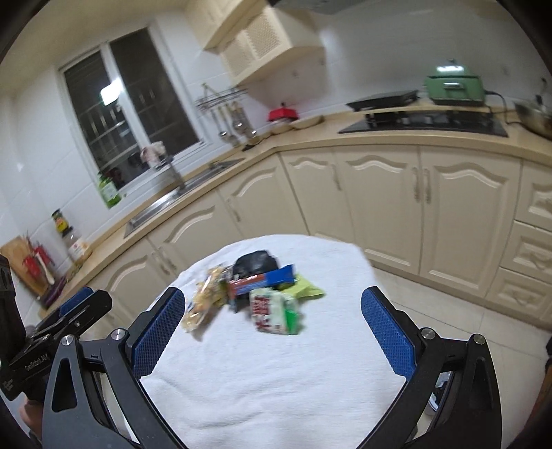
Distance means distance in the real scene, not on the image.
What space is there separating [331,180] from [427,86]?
2.148 feet

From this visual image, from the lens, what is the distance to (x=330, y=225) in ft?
4.086

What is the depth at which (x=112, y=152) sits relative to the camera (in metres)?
1.193

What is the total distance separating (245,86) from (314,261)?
1.732 meters

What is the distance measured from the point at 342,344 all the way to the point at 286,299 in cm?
10.6

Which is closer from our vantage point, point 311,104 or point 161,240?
point 161,240

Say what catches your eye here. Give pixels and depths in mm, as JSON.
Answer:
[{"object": "blue wrapper", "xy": [262, 280], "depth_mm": 328}]

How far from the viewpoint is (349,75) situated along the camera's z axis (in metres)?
1.049

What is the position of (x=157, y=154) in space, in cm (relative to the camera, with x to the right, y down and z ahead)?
(-70.8, -44.8, 114.6)

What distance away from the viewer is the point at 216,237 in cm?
108.7

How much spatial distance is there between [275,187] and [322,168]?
315 millimetres

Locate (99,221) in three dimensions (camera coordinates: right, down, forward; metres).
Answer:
(-1.224, -0.036, 1.158)

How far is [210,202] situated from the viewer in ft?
3.394

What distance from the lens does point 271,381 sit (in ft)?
0.758

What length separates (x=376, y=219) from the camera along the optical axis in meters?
0.928

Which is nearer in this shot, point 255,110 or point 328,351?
point 328,351

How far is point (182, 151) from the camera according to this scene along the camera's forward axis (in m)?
1.458

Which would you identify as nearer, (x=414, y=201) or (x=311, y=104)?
(x=414, y=201)
